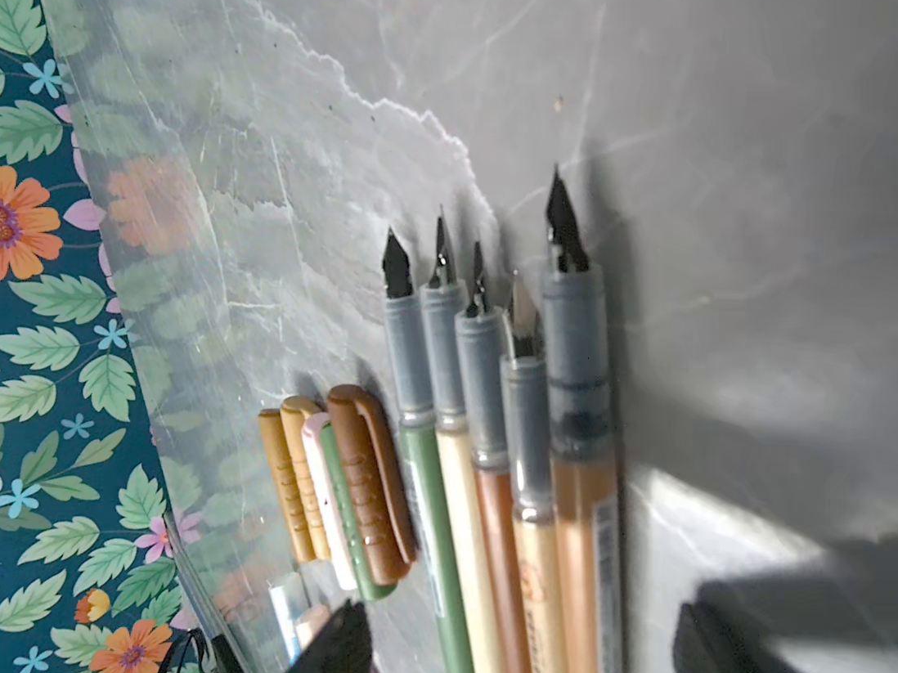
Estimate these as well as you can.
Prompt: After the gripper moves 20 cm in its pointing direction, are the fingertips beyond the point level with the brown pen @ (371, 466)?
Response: Yes

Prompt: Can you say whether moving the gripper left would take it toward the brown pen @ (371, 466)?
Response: Yes

